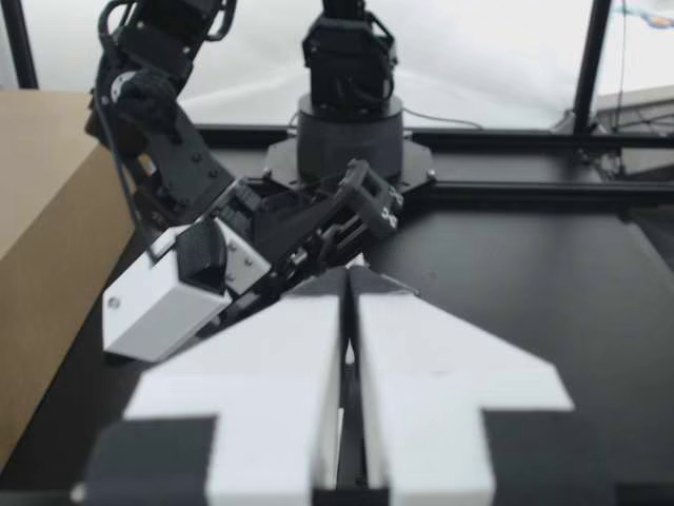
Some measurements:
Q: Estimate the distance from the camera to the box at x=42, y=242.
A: About 0.487 meters.
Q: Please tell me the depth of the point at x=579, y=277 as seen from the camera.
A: About 0.642 meters from the camera.
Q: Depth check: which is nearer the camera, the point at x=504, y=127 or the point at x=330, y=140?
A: It's the point at x=330, y=140.
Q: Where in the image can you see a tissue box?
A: I'd need a view that shows the tissue box, and this one doesn't.
